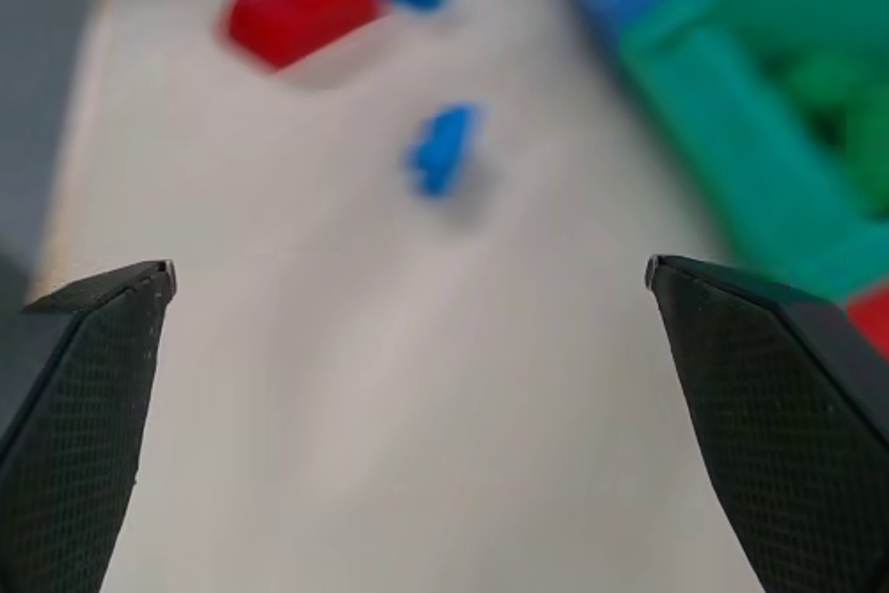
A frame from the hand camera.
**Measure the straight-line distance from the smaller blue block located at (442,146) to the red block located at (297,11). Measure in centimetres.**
8.4 cm

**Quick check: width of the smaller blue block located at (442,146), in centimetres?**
1.7 cm

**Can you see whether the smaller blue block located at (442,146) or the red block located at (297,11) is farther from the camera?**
the red block

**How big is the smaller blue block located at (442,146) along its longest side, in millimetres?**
31 mm

